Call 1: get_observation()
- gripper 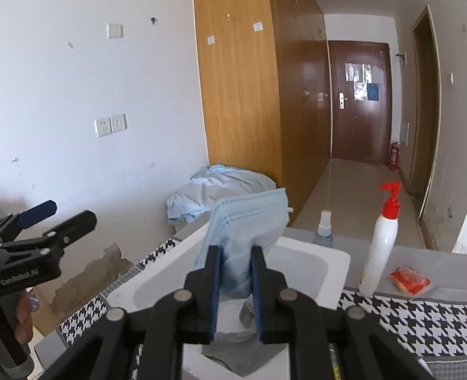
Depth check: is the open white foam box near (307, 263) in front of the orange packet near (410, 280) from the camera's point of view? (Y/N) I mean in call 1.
Y
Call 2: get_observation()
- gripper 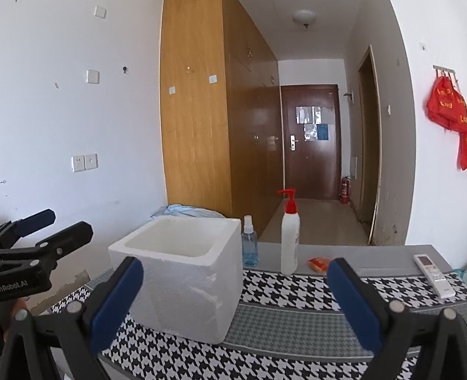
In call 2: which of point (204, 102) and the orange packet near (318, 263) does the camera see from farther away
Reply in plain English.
Measured from the camera, the farther of point (204, 102) and the orange packet near (318, 263) is point (204, 102).
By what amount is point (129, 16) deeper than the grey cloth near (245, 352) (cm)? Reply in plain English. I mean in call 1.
Depth-wise, point (129, 16) exceeds the grey cloth near (245, 352) by 63.7 centimeters.
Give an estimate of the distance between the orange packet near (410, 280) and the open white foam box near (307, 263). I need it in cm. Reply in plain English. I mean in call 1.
The estimated distance from the open white foam box near (307, 263) to the orange packet near (410, 280) is 26.5 centimeters.
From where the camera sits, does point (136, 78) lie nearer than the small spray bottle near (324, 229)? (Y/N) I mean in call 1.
N
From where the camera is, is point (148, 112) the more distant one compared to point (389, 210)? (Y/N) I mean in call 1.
Y
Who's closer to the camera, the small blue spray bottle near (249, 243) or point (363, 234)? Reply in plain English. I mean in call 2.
Looking at the small blue spray bottle near (249, 243) and point (363, 234), what sits nearer the lens is the small blue spray bottle near (249, 243).
